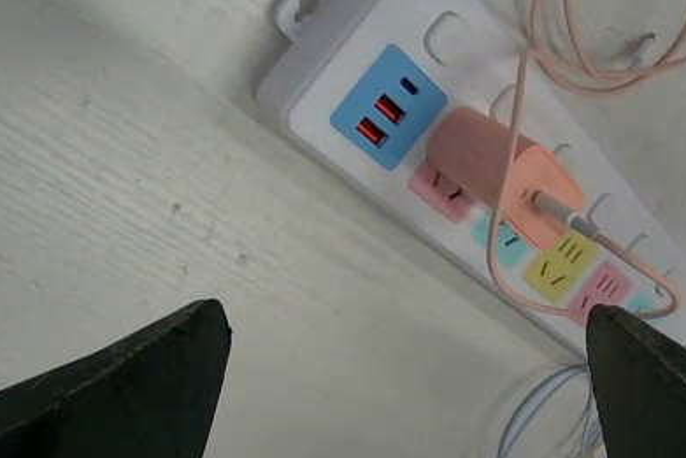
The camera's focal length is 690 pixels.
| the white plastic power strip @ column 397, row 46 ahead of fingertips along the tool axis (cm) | 11 |
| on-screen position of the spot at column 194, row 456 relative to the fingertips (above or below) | below |
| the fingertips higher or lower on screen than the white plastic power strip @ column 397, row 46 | lower |
